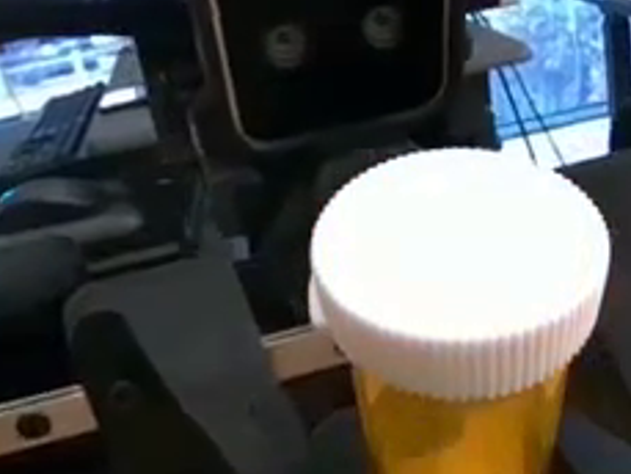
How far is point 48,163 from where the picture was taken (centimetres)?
103.0 centimetres
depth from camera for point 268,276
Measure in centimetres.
17.6 centimetres
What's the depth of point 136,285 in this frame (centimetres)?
14.8 centimetres
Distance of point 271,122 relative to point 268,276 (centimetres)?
3.1 centimetres
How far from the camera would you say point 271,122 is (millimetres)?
181 millimetres
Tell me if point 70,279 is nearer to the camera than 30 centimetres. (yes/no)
yes
